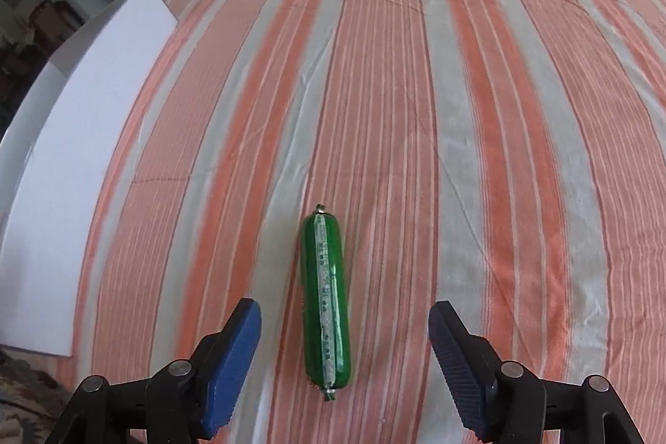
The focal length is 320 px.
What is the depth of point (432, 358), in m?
0.157
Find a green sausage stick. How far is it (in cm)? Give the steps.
Pixel: (325, 336)
Edge pixels: (303, 303), (346, 301)
Size in pixels = √((346 - 303)² + (303 - 301)²) = 43 px
Physical size ≈ 2.3 cm
Distance = focal length · physical size / size in pixels = 320 · 2.3 / 43 = 17.1 cm
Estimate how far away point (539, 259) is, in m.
0.159
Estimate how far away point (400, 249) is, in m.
0.184
